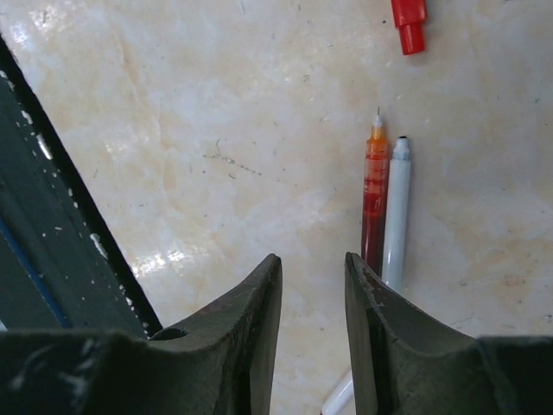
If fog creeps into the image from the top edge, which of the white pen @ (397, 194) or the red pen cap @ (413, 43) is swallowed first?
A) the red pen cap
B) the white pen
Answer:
A) the red pen cap
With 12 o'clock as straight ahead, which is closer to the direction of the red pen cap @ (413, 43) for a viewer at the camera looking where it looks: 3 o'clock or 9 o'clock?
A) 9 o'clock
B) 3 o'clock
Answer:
B) 3 o'clock
